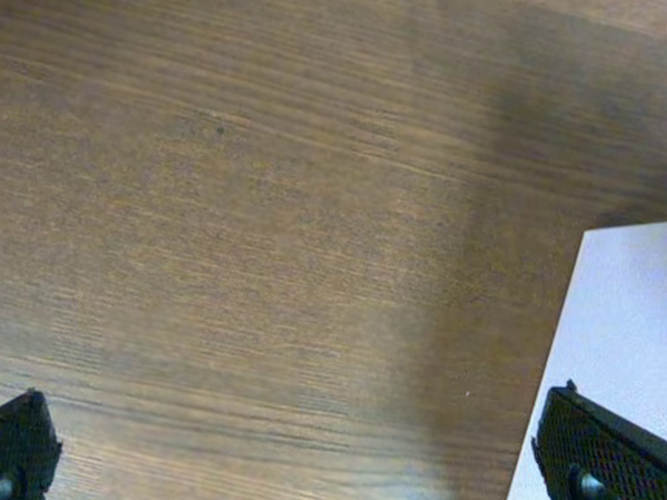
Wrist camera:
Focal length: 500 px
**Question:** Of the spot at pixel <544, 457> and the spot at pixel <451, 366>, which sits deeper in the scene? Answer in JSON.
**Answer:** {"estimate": "spot at pixel <451, 366>"}

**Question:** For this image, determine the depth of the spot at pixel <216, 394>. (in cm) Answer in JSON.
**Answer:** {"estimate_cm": 25.7}

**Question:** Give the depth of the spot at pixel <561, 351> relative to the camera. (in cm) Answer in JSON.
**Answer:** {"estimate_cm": 26.5}

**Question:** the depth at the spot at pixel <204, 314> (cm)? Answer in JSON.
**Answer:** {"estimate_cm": 25.8}

